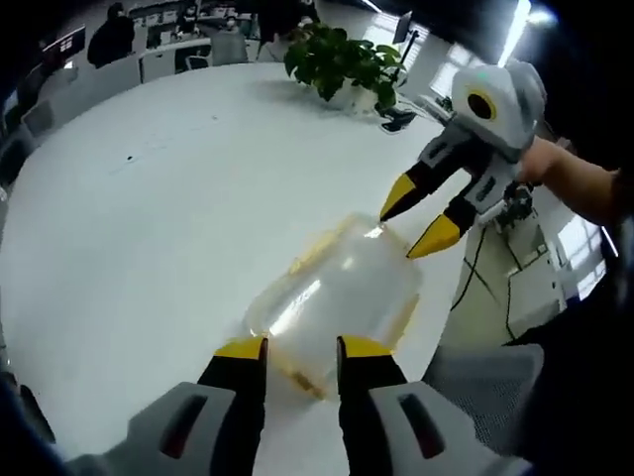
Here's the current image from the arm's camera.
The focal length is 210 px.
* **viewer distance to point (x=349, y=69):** 0.430 m.
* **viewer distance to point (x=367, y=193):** 0.375 m.
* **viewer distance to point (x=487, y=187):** 0.121 m.
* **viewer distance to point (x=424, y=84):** 3.519 m.
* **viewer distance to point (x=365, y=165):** 0.430 m.
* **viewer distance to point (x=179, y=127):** 0.339 m.
